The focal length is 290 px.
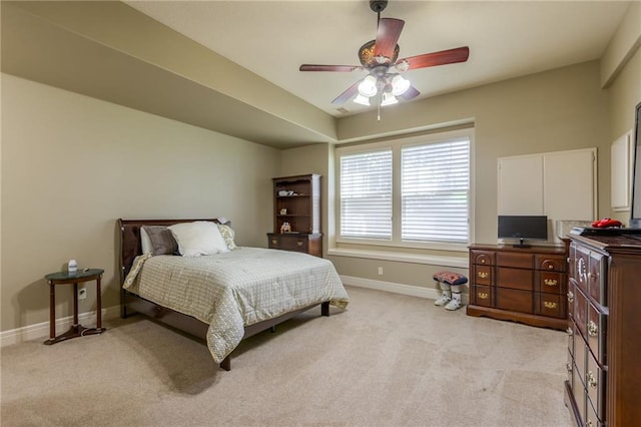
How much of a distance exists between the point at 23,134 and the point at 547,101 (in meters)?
5.45

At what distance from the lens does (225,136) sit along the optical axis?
15.1ft

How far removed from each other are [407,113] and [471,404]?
144 inches

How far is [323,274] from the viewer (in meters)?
3.19

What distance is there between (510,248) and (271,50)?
329 cm

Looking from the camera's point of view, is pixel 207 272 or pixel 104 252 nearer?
pixel 207 272

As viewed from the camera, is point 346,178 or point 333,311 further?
point 346,178

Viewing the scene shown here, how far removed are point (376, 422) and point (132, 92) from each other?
11.8 ft

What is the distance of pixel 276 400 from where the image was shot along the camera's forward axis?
185cm

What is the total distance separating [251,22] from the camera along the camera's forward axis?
2.48 meters

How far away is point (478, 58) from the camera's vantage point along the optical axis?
3049 millimetres

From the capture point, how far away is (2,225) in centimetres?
264

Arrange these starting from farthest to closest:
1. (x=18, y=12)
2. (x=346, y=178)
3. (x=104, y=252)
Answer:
(x=346, y=178) > (x=104, y=252) > (x=18, y=12)

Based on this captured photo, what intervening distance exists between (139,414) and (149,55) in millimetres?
2624

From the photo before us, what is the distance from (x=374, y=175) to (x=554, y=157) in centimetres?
236

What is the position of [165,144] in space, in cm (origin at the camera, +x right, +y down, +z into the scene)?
(-204, -91, 384)

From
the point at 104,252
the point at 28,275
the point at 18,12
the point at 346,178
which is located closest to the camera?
the point at 18,12

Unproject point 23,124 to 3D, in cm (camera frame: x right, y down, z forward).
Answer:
(-281, -84, 275)

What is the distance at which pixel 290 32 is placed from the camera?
8.60ft

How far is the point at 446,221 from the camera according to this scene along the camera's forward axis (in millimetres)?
4188

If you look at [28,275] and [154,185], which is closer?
[28,275]

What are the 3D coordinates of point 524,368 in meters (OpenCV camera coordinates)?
(1.56, 1.19, 2.23)

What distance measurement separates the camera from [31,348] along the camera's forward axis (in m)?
2.56
